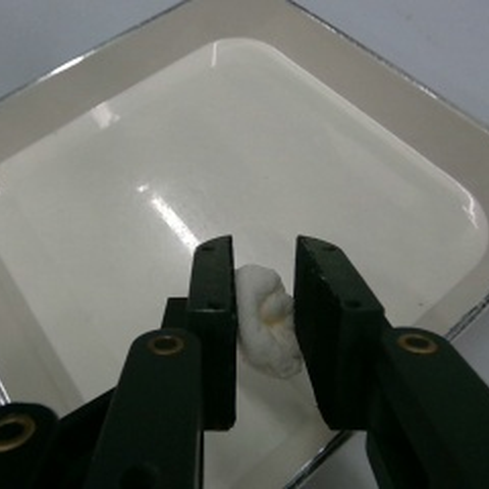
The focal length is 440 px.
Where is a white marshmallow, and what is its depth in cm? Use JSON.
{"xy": [265, 304], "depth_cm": 9.0}
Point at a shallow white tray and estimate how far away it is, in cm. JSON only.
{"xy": [229, 125], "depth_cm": 16.3}
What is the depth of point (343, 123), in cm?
15.9
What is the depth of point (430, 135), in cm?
14.4
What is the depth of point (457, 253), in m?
0.130
